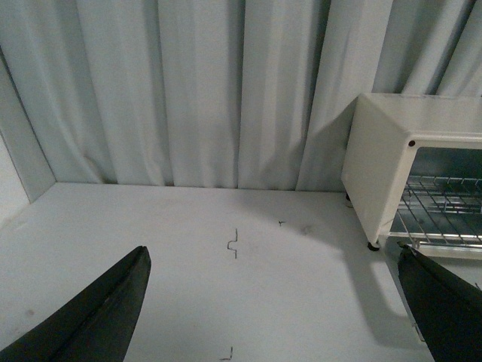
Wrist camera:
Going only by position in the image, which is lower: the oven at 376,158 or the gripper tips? In the image, the gripper tips appear lower than the oven at 376,158.
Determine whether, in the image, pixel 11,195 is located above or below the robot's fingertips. In the image, pixel 11,195 is above the robot's fingertips.
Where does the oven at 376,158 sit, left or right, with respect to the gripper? The oven at 376,158? right.
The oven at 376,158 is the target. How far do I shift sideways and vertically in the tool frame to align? Move the gripper 18.5 centimetres right and 11.1 centimetres down.
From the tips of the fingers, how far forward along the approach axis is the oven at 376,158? Around 31.0 centimetres to go.
